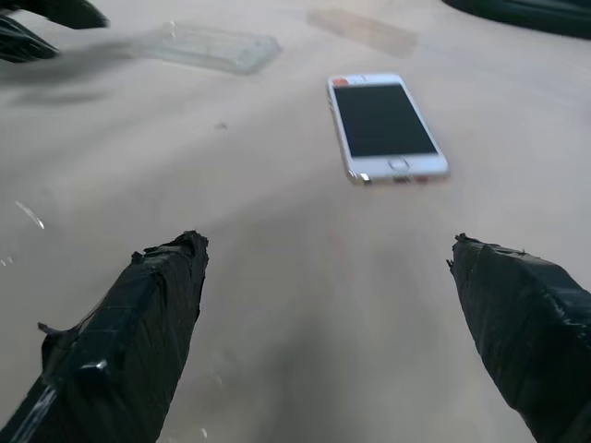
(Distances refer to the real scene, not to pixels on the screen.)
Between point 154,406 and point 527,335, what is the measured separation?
7.1 cm

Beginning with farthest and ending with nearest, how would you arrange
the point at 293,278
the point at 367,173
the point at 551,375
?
the point at 367,173 → the point at 293,278 → the point at 551,375

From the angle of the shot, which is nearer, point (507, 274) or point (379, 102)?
point (507, 274)

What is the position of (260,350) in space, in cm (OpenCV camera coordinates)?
(-1.1, 4.7, 13.3)

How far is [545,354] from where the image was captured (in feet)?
0.207

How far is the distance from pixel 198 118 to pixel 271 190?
9.4 centimetres

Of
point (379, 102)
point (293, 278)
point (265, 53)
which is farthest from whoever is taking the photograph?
point (265, 53)

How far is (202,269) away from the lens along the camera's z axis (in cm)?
10.0

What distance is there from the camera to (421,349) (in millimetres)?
129

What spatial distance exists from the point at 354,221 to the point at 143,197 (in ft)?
0.372

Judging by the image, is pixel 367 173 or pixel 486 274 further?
pixel 367 173

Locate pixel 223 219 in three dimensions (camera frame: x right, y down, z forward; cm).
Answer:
(-3.4, -0.1, 18.3)

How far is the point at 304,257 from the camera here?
164 millimetres

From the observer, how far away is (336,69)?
292mm

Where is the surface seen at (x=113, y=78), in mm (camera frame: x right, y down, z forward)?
(-146, -117, 297)

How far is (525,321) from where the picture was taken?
68 millimetres

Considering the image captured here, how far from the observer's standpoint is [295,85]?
0.907ft

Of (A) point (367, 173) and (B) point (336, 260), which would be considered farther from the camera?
(A) point (367, 173)

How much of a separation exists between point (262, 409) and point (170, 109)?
0.708ft

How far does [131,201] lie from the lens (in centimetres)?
19.7

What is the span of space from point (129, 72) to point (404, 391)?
311mm

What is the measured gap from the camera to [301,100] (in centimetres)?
26.1

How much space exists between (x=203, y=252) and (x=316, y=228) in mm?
84
